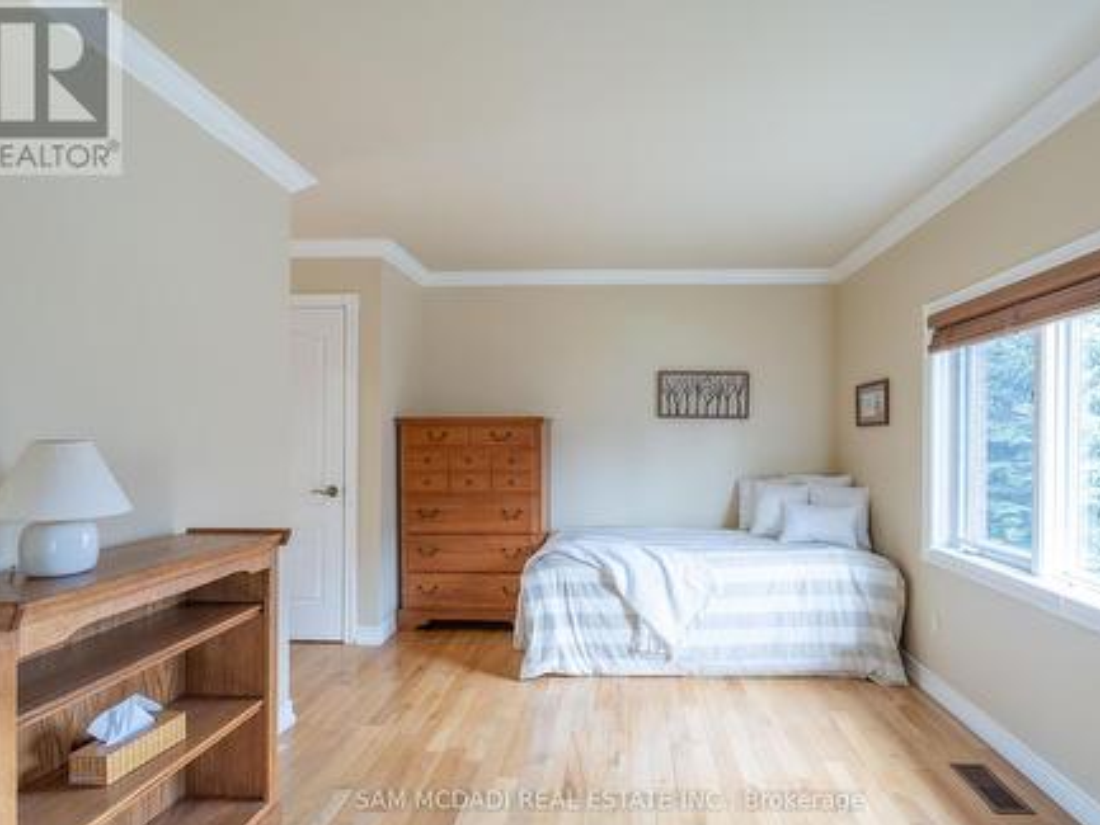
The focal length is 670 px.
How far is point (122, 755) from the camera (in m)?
1.70
